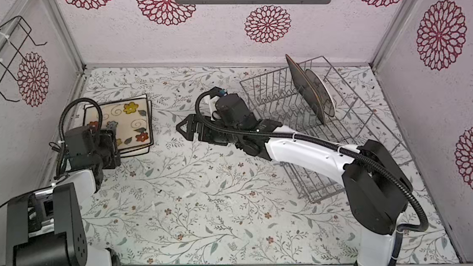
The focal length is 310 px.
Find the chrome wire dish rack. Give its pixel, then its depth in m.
(312, 96), 1.047 m
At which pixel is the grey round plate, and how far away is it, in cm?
(322, 91), 91.7 cm
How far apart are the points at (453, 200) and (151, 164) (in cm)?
88.6
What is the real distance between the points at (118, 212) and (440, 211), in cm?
94.5
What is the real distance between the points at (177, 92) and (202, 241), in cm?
52.8
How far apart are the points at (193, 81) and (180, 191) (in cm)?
43.2
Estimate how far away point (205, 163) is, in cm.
97.1
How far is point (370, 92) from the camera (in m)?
1.155
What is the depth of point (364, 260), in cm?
64.0
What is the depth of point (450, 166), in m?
0.905
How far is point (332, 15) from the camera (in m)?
1.118
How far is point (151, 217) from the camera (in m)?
0.869
